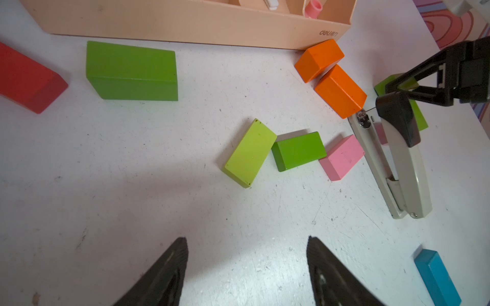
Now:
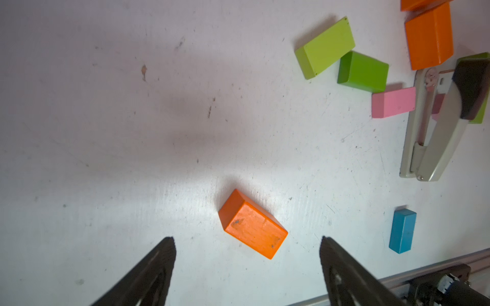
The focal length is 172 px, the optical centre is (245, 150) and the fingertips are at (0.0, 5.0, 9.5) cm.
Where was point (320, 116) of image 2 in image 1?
[278, 213]
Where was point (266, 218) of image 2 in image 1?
out of view
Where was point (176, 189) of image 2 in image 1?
out of view
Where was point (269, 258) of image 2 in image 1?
out of view
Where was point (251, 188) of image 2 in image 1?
out of view
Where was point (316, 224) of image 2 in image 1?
out of view
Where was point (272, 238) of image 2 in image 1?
out of view
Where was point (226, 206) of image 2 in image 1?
out of view
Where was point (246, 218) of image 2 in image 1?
out of view
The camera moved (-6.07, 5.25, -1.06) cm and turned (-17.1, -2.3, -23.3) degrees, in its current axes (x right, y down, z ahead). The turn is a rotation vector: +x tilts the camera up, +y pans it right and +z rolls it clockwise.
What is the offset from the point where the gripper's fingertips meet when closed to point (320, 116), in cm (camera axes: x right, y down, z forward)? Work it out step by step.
Match in image 1: (278, 213)
Lens distortion: small
Corrected for the turn = (278, 213) rotated by (17.1, 2.3, 23.3) degrees = (267, 169)
Shift in x = 267 - 320 = -53 px
Pixels from centre = 267 - 245 = 22 px
Depth = (focal length * move right - pixels from centre * move ahead) / shift = (172 * (-6.07) - 22 * (-1.06)) / (-53) = (-1044.04 - (-23.32)) / (-53) = -1020.72 / (-53) = 19.3 cm
Right of the camera: about 8.4 cm
Down from the camera: about -3.6 cm
Offset = (right, down, depth) - fingertips = (8.4, -3.6, 19.3) - (0.0, 5.0, 9.5) = (8.4, -8.6, 9.8) cm
Between the fingers? no
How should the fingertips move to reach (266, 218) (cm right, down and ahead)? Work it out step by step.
Match in image 1: out of view, so can't triangulate
Depth: about 15.4 cm
Right of the camera: about 1.8 cm
Down from the camera: about 5.7 cm
Offset = (right, down, depth) - fingertips = (1.8, 5.7, 15.4) - (0.0, 5.0, 9.5) = (1.8, 0.7, 5.9) cm
Between the fingers? no
